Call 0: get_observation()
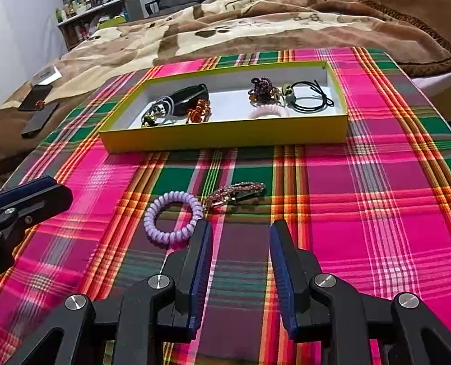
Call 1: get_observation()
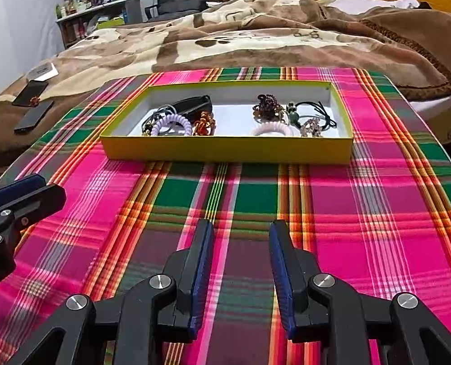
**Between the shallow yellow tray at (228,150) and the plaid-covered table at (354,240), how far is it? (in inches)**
5.9 in

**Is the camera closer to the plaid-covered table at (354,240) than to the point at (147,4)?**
Yes

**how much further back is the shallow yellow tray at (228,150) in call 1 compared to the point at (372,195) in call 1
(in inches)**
1.8 in

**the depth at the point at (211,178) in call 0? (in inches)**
10.3 in

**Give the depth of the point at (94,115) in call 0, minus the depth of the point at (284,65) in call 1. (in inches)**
-10.8 in

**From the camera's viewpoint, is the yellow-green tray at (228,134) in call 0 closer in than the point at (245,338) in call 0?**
No

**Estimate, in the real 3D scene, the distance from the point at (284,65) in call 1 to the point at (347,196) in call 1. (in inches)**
22.9 in

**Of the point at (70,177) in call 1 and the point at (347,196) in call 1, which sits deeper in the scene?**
The point at (70,177) in call 1

